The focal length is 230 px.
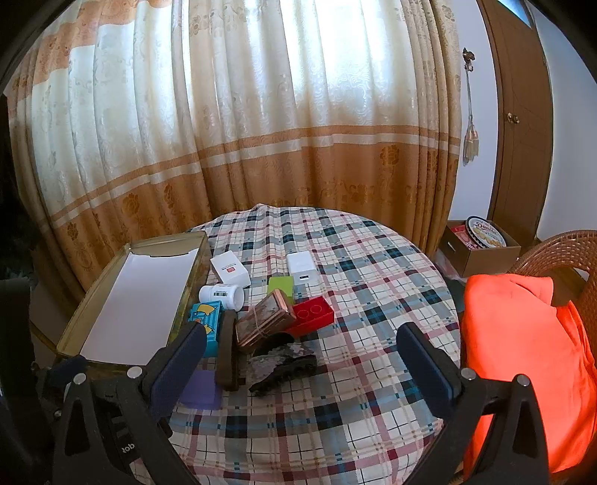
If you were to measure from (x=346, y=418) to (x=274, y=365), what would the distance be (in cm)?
8.1

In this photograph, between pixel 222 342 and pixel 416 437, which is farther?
pixel 222 342

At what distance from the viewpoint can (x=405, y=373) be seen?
0.183 m

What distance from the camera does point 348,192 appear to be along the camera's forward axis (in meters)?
0.795

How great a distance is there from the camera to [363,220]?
0.451 metres

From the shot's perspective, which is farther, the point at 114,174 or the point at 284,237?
the point at 114,174

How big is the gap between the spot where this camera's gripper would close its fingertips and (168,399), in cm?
8.6

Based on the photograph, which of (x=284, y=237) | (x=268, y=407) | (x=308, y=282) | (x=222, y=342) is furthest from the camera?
(x=284, y=237)

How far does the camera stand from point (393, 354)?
0.203 meters

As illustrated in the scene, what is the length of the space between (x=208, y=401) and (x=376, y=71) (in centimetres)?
91.4

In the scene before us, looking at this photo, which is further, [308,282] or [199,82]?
[199,82]

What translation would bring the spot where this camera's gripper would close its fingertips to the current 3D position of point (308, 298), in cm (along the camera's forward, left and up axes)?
(17.2, -0.9, -1.8)

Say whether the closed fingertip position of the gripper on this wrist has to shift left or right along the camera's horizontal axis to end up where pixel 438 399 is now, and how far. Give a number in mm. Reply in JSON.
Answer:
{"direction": "right", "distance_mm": 48}

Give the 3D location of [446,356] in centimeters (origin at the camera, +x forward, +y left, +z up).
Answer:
(7.1, -5.8, -3.9)

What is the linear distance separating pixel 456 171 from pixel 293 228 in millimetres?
707

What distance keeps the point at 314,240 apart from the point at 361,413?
313 mm

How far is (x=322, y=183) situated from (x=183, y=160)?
46.4 centimetres

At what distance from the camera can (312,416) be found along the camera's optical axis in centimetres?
16.4

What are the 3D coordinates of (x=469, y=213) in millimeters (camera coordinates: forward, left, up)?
(986, -918, 237)

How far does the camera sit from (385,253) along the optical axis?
1.153 ft

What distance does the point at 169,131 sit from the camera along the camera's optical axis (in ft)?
1.900

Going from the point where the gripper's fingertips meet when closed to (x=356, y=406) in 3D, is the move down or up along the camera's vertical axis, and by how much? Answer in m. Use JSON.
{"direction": "down", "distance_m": 0.094}

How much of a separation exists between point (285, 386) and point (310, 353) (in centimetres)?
4.4

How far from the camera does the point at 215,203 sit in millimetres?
704

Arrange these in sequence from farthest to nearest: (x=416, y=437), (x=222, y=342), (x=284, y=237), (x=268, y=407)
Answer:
(x=284, y=237) > (x=222, y=342) > (x=268, y=407) > (x=416, y=437)

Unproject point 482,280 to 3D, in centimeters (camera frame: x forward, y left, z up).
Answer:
(39.4, -40.6, -5.2)

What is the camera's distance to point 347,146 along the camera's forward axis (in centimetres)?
69.9
